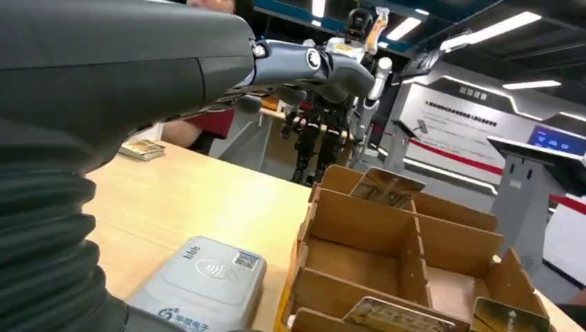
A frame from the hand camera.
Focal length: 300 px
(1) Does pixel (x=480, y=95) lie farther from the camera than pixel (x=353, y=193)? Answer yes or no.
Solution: Yes.
